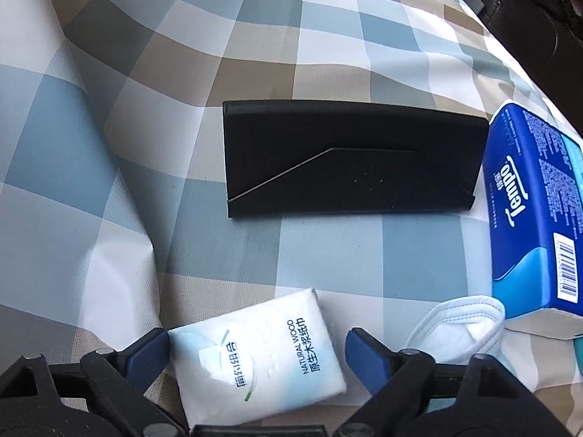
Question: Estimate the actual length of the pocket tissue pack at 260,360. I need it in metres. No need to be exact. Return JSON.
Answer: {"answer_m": 0.07}

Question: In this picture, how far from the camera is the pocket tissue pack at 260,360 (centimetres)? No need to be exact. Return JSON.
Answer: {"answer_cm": 14}

